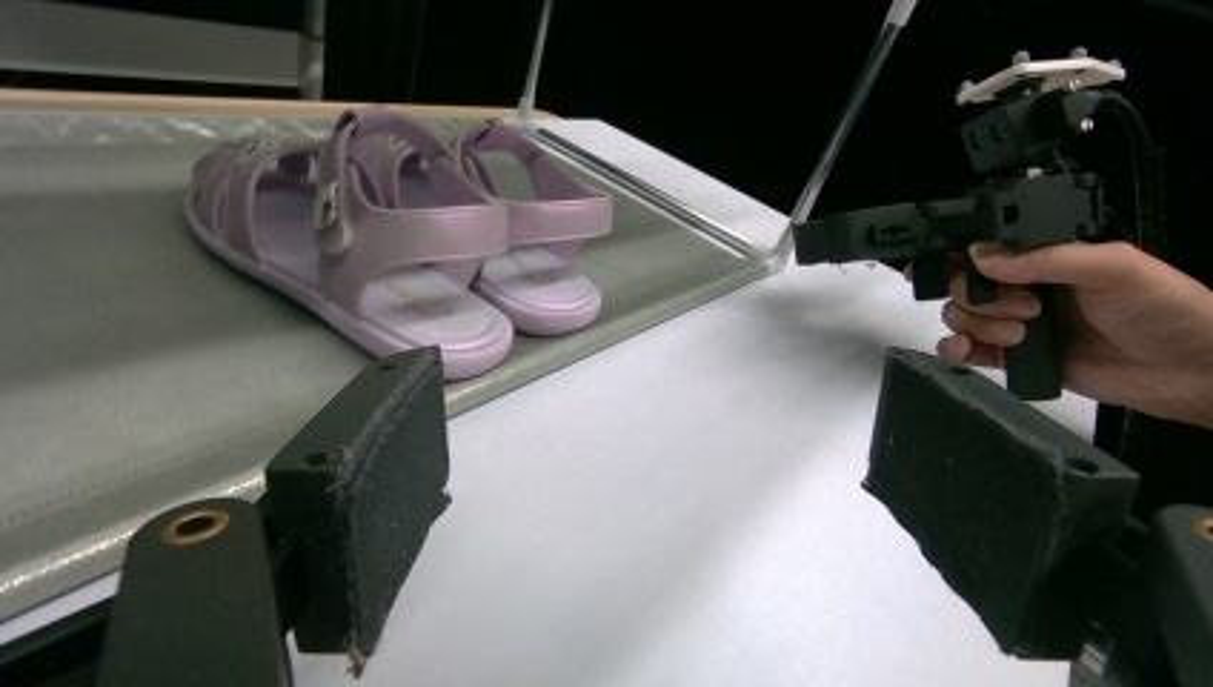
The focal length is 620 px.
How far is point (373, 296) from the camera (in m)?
0.23
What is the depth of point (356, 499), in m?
0.07
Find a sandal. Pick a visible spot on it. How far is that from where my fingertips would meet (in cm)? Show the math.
Where the fingertips would meet: at (659, 385), depth ~ 11.4 cm
Sandal: at (376, 264), depth ~ 20.6 cm
Ahead = object depth - fingertip depth = 20.6 - 11.4 = 9.2 cm
Right of the fingertips ~ -8.6 cm
Down from the fingertips ~ -3.4 cm
Distance = sqrt(ahead**2 + right**2 + down**2) = sqrt(9.2**2 + (-8.6)**2 + (-3.4)**2) = 13.0 cm
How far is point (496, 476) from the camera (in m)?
0.21
